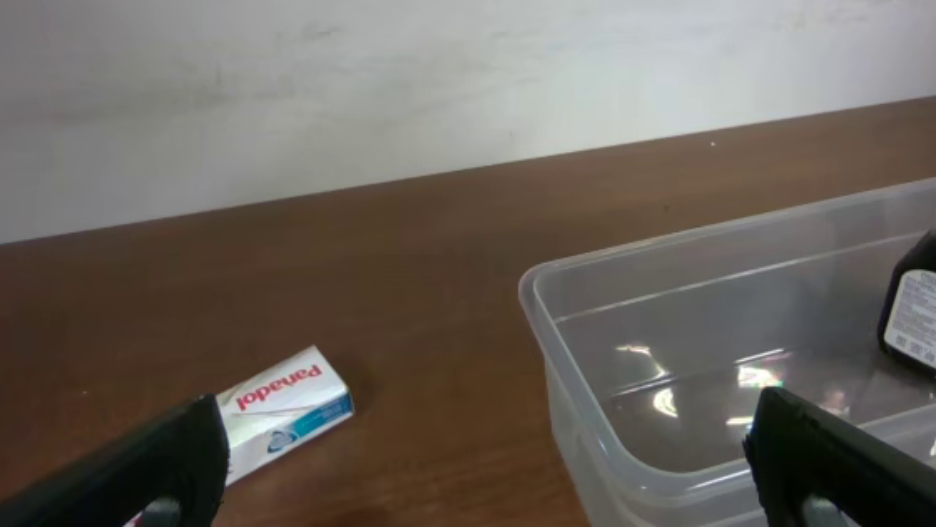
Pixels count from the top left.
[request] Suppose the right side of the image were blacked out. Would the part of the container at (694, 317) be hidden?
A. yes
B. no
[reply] A. yes
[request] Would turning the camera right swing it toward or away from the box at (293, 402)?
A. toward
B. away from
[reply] B. away from
